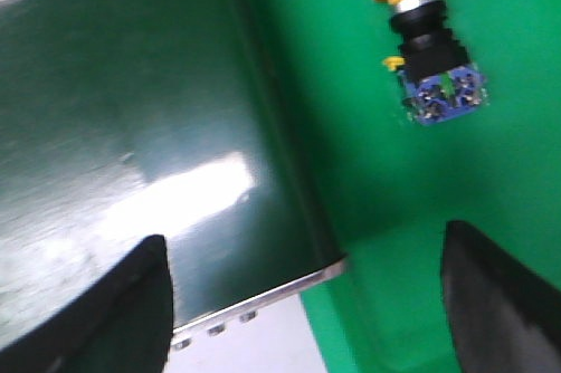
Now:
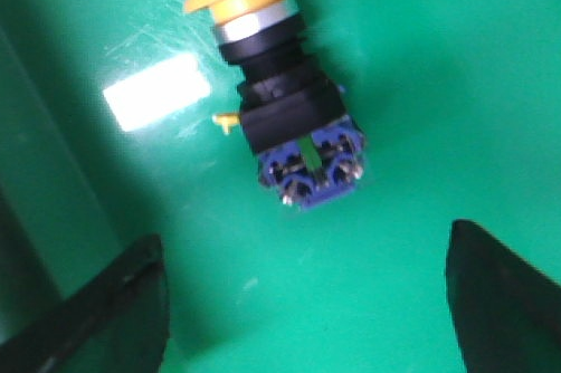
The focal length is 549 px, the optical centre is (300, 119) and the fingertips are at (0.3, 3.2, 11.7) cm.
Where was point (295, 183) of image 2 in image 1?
[435, 104]
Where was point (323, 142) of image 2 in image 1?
[456, 77]
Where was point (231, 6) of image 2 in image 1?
out of view
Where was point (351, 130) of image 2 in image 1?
[475, 71]
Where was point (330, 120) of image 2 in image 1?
[461, 64]
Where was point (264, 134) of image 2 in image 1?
[418, 70]
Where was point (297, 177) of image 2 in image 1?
[437, 99]
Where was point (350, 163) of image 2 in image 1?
[472, 94]
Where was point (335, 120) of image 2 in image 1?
[465, 64]
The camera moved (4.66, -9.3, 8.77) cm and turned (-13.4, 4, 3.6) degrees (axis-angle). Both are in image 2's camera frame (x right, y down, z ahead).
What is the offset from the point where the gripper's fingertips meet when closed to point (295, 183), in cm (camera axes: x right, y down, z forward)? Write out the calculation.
In image 1: (435, 104)
Lens distortion: small
Corrected for the turn = (435, 104) rotated by (13.4, -4, -3.6) degrees = (394, -34)
Disparity in y = -34 − 183 = -217 px
Pixels from centre = -34 − 119 = -153 px
Depth = (focal length × move down − pixels from centre × move ahead) ÷ disparity = (549 × (-9.3) − (-153) × 8.77) ÷ (-217) = (-5105.7 − (-1341.81)) ÷ (-217) = -3763.89 ÷ (-217) = 17.3 cm
Right of the camera = (x − centre x) × depth ÷ focal length = (295 − 300) × 17.3 ÷ 549 = -0.2 cm
Down from the camera = (y − centre y) × depth ÷ focal length = (183 − 119) × 17.3 ÷ 549 = 2.0 cm
From the fingertips = (right, down, depth) − fingertips = (-0.2, 2.0, 17.3) − (0.3, 3.2, 11.7) = (-0.5, -1.2, 5.6) cm
Between the fingers? no
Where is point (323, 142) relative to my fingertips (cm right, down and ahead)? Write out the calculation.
In image 1: (456, 77)
Lens distortion: small
Corrected for the turn = (456, 77) rotated by (13.4, -4, -3.6) degrees = (415, -64)
Disparity in y = -64 − 142 = -206 px
Pixels from centre = -64 − 119 = -183 px
Depth = (focal length × move down − pixels from centre × move ahead) ÷ disparity = (549 × (-9.3) − (-183) × 8.77) ÷ (-206) = (-5105.7 − (-1604.91)) ÷ (-206) = -3500.79 ÷ (-206) = 17.0 cm
Right of the camera = (x − centre x) × depth ÷ focal length = (323 − 300) × 17.0 ÷ 549 = 0.7 cm
Down from the camera = (y − centre y) × depth ÷ focal length = (142 − 119) × 17.0 ÷ 549 = 0.7 cm
From the fingertips = (right, down, depth) − fingertips = (0.7, 0.7, 17.0) − (0.3, 3.2, 11.7) = (0.4, -2.5, 5.3) cm
Between the fingers? no
